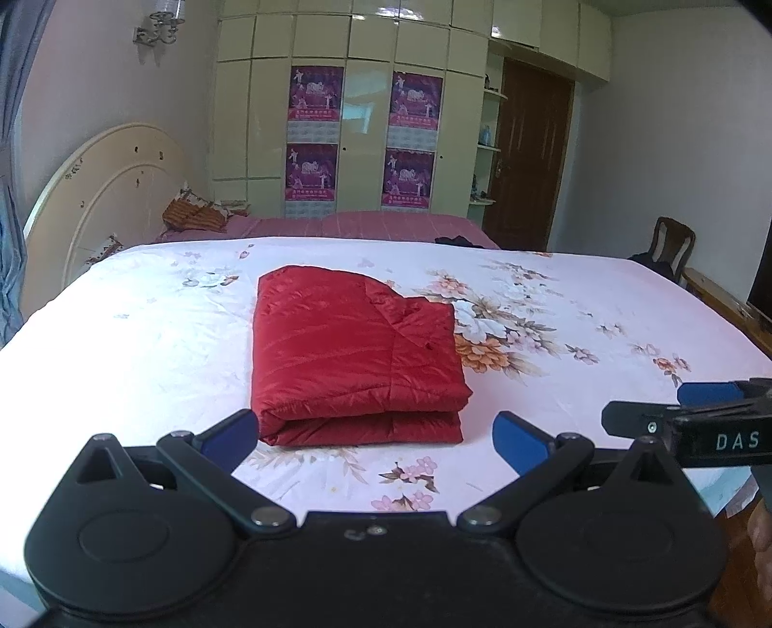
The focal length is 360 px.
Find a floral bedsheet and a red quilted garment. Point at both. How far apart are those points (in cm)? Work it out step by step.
Floral bedsheet: pixel (121, 348), depth ≈ 42.8 cm
Red quilted garment: pixel (355, 352), depth ≈ 37.0 cm
Difference across the image ≈ 34.8 cm
Depth difference = 42.8 - 37.0 = 5.8 cm
Straight-line distance = √(difference across the image² + depth difference²) = √(34.8² + 5.8²) = 35.3 cm
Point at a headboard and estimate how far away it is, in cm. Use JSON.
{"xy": [97, 193], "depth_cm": 91.8}
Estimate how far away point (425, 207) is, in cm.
261.8
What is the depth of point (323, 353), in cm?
36.5
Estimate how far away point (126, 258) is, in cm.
69.9
